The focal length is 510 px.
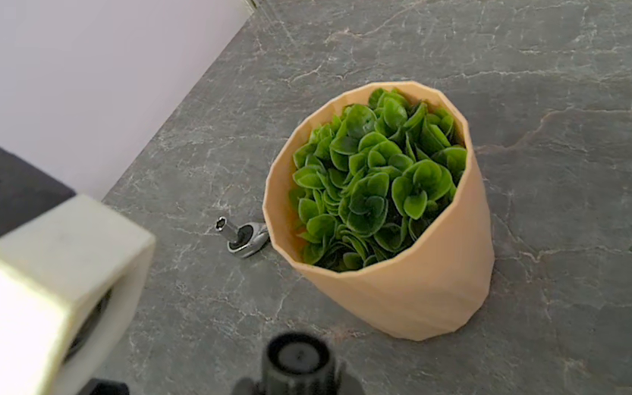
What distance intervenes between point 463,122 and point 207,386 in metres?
0.29

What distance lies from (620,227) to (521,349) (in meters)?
0.10

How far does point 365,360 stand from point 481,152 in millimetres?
182

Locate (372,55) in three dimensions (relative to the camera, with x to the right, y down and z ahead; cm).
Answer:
(6.4, -15.4, 57.0)

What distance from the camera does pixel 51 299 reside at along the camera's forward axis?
8.6cm

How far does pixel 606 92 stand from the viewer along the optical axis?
1.339ft

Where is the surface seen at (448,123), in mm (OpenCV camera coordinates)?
(81, -45, 317)

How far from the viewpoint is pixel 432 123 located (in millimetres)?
323

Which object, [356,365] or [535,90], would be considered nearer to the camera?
[356,365]

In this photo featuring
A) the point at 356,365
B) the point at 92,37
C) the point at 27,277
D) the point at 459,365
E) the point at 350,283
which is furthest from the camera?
the point at 92,37

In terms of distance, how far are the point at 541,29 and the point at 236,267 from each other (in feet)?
1.17

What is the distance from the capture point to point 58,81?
0.63 m

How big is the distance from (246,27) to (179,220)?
0.32 m

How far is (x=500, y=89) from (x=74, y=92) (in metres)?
0.52

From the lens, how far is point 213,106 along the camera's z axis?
2.206 feet

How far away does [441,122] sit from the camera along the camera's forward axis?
1.062ft

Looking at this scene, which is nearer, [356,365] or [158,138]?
[356,365]

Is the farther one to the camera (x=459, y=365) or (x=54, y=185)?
(x=459, y=365)

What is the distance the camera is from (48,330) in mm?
87

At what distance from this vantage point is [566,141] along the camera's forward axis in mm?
403

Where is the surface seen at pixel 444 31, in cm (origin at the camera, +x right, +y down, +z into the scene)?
(13.7, -16.8, 53.3)

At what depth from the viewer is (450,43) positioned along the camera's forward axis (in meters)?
0.52

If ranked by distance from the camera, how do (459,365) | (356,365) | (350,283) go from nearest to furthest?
(350,283) → (459,365) → (356,365)
